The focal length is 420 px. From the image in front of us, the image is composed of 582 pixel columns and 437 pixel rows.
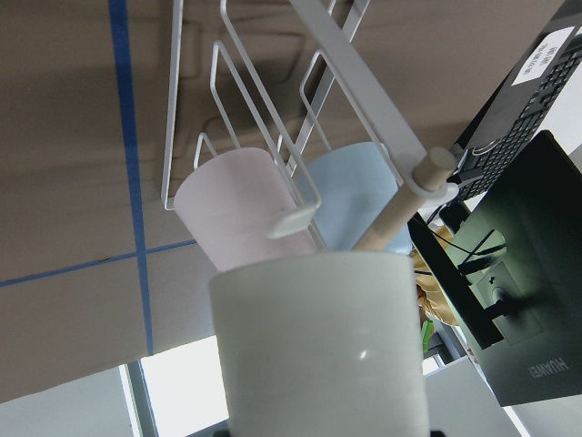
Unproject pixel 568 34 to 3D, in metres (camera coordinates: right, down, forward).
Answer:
(0.339, -0.224, 0.511)

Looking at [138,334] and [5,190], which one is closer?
[5,190]

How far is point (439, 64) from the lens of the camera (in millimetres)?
403

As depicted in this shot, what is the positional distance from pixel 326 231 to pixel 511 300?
20.99 inches

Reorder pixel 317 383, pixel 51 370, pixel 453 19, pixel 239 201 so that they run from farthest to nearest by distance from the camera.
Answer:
1. pixel 51 370
2. pixel 453 19
3. pixel 239 201
4. pixel 317 383

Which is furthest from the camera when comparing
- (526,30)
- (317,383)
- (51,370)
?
(51,370)

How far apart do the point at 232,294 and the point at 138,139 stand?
258mm

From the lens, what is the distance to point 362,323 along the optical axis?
0.348 feet

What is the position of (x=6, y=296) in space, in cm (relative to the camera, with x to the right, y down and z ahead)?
(-30.2, 8.4, 44.3)

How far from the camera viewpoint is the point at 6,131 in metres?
0.281

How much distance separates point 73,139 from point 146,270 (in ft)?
0.794

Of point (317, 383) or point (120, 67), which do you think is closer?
point (317, 383)

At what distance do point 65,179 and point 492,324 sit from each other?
648mm

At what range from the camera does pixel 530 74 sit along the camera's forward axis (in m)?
0.556

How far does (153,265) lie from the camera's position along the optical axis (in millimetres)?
511

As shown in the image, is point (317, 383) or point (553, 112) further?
point (553, 112)

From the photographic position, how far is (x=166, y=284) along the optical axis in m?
0.569

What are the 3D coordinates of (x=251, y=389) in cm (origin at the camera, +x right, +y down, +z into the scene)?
(-1.1, 4.5, 10.9)

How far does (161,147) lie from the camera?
0.350 metres

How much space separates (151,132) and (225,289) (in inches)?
9.90

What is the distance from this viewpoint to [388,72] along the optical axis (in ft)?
1.257

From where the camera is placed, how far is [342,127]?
426 mm

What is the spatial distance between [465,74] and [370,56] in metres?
0.136
